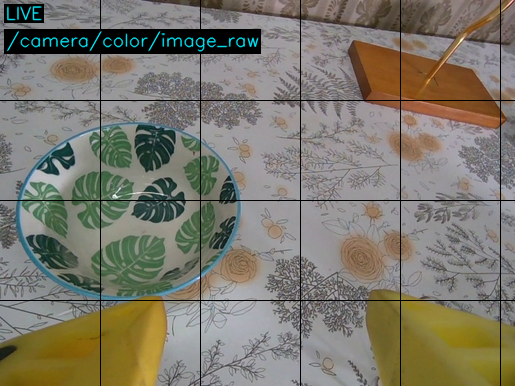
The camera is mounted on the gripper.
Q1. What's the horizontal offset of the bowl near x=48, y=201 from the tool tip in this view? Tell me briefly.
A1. For the bowl near x=48, y=201: 5.0 in left.

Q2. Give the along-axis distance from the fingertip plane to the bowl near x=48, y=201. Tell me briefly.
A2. Roughly 3.6 in ahead of the tips.

